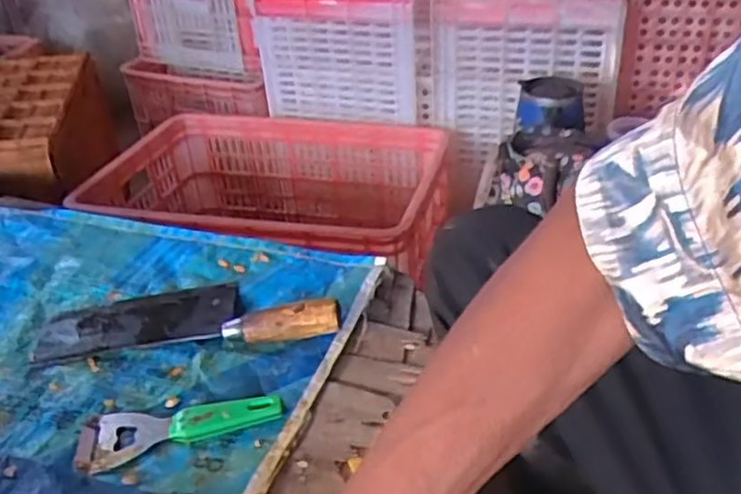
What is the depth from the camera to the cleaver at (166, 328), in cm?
63.7
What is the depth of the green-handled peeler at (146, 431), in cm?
53.9
